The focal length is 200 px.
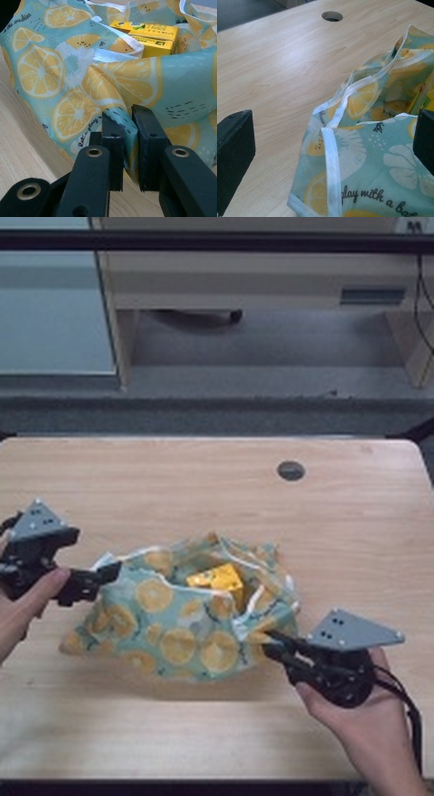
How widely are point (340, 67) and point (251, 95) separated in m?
0.154

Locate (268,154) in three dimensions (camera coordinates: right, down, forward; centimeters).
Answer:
(-6.8, 5.5, 23.3)

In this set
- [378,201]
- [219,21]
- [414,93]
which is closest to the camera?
[378,201]

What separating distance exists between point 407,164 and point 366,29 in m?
0.387

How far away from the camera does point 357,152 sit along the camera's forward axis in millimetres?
109

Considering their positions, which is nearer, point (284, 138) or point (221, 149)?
point (221, 149)

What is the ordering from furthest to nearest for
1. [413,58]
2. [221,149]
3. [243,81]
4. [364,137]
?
[243,81], [413,58], [364,137], [221,149]

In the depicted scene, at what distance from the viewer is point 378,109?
0.803 feet

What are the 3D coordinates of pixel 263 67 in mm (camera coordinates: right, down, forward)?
(-106, -70, 330)

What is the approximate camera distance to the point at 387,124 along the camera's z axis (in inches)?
5.01

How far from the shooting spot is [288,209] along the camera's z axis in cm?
19.9

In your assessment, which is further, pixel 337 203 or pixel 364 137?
pixel 364 137

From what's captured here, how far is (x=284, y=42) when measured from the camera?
14.87 inches

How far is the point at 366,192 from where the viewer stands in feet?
0.311

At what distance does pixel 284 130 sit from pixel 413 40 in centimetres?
18.9

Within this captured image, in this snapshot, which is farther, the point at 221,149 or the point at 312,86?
the point at 312,86

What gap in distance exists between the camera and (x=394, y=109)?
0.247m

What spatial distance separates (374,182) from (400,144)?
0.029m

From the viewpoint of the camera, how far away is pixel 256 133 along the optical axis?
0.250 m

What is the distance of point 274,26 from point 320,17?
0.108 m

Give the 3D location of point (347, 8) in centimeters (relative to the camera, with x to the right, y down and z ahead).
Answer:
(5.2, -24.3, 48.5)

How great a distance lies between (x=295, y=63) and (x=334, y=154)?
0.262 metres

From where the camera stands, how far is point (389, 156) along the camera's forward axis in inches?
4.15
